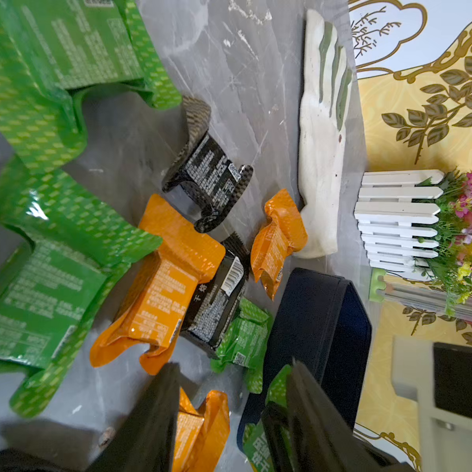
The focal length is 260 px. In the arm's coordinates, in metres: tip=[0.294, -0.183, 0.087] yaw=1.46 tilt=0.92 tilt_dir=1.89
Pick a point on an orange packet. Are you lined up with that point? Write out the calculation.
Orange packet: at (201, 425)
Where the gripper would land if it went straight down: (132, 322)
Error right in the image ≈ 0.048 m
Error up in the image ≈ -0.088 m
Image right, in the arm's axes = (cos(yaw), sin(yaw)) = (cos(1.46), sin(1.46)) = (0.111, 0.994)
Image up, in the arm's axes = (-sin(yaw), cos(yaw)) = (-0.994, 0.111)
Move = error right × image right + error up × image up = 0.048 × (0.111, 0.994) + (-0.088) × (-0.994, 0.111) = (0.093, 0.038) m
Target = tip + move = (0.294, -0.183) + (0.093, 0.038) = (0.387, -0.145) m
Length of the move = √(0.093² + 0.038²) = 0.100 m
Lined up (within 0.02 m)? 0.100 ≥ 0.02, so no
